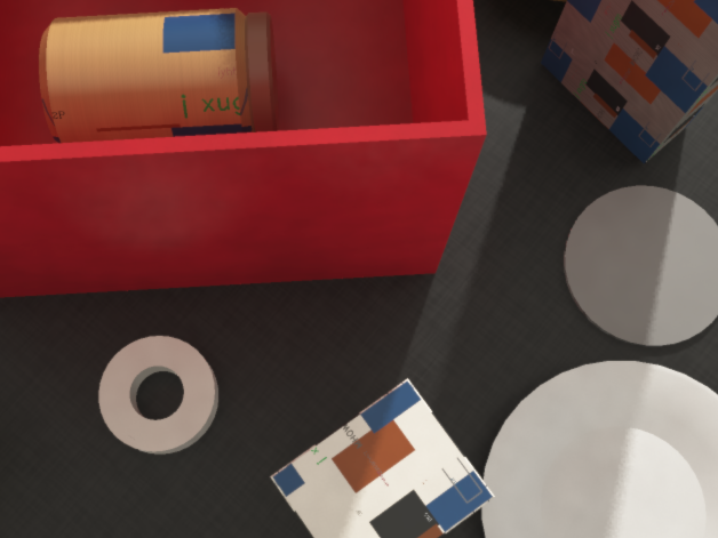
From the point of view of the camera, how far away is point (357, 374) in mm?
602

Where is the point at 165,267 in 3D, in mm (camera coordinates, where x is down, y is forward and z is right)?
(-1, 568, -112)

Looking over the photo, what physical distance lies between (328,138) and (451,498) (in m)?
0.18

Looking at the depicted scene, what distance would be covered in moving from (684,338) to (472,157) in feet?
0.81

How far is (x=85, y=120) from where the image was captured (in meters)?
0.57

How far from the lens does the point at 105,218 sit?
477 mm

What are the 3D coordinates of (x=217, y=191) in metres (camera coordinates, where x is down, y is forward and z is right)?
(-0.035, 0.450, -0.064)

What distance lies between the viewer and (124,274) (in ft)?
1.89

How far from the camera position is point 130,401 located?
57.6 cm

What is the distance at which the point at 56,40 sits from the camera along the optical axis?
22.24 inches

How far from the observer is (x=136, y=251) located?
53.4 centimetres

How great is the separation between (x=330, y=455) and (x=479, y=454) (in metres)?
0.16

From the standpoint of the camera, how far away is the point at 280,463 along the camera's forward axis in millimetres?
587

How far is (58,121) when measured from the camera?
0.57m

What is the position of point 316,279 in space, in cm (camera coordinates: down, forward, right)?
(0.6, 61.5, -2.7)
